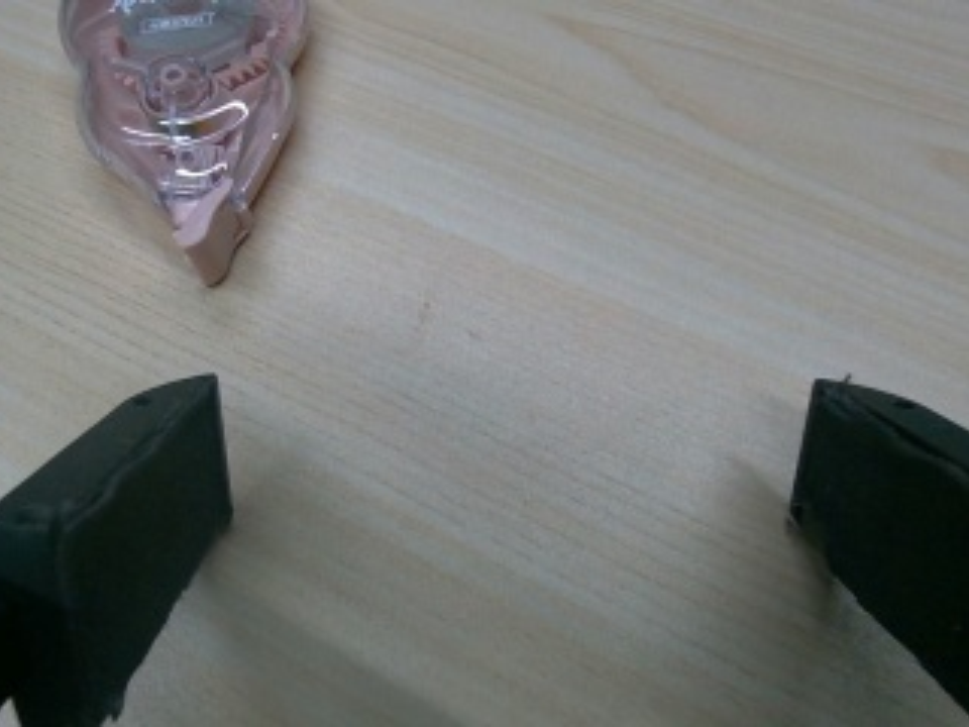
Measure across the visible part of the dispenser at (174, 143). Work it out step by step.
True size ≈ 3.7 cm
Edge pixels: (86, 143), (283, 143)
Size in the image = 283 - 86 = 197 px
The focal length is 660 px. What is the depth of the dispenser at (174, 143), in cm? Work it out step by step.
Distance from the camera = focal length * true size / size in the image = 660 * 3.7 / 197 = 12.4 cm
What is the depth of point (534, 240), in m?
0.123
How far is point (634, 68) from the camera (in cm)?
14.6
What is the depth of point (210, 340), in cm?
11.3
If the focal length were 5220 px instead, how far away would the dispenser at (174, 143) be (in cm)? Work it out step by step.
Distance from the camera = focal length * true size / size in the image = 5220 * 3.7 / 197 = 98.0 cm
